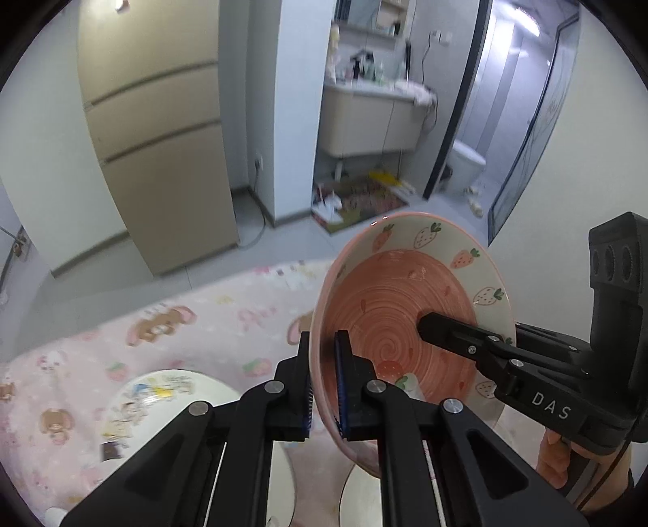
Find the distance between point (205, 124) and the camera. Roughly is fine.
0.7 m
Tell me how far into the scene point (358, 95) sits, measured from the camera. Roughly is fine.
1.0 m
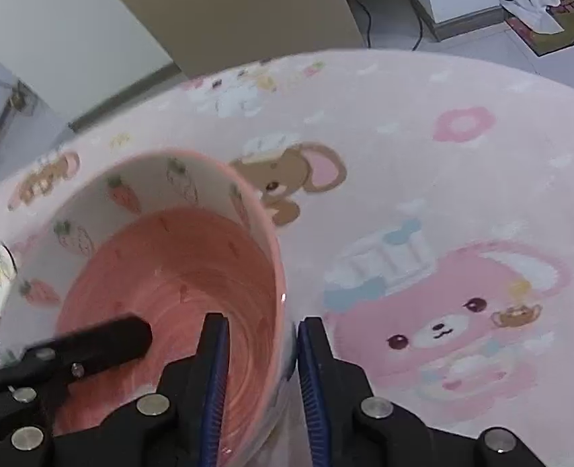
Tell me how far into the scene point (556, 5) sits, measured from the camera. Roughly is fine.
1.0 m
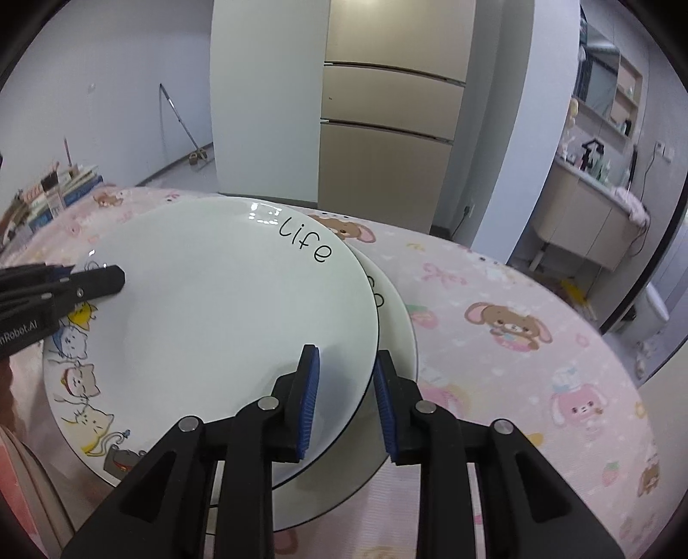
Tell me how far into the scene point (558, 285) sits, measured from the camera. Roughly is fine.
1.5 m
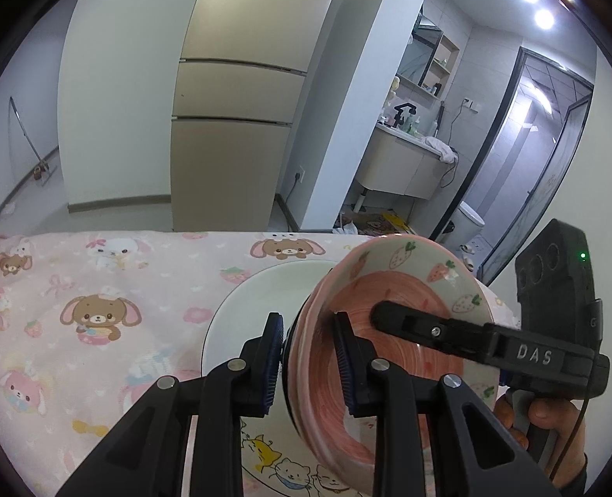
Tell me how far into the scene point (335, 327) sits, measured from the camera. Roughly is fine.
0.1 m
